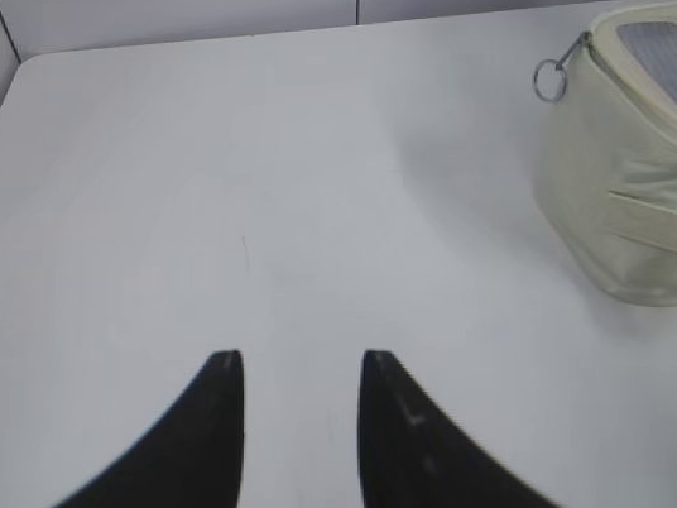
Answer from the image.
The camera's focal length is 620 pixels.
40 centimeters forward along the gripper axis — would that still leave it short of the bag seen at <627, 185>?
no
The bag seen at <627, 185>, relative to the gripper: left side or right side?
right
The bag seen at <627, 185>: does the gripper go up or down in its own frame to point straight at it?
down
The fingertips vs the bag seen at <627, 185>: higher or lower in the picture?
lower
